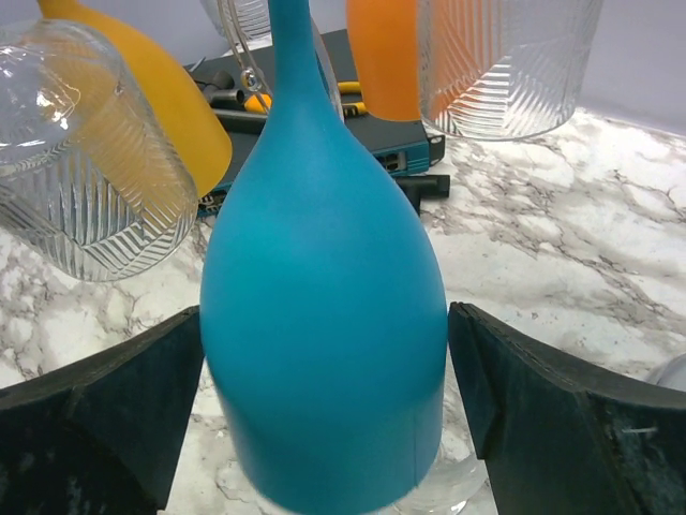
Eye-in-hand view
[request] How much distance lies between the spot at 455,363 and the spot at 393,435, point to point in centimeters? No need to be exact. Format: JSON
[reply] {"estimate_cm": 4}
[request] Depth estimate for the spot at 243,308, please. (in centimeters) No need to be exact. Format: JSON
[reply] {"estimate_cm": 11}
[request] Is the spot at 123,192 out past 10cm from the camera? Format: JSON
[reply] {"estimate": true}
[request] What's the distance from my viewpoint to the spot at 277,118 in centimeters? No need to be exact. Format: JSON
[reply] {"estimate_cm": 10}
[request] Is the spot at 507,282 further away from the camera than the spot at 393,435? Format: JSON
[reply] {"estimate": true}
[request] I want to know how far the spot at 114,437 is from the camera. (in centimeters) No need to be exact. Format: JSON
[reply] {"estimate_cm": 9}
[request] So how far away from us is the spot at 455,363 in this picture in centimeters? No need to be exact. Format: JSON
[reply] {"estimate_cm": 15}
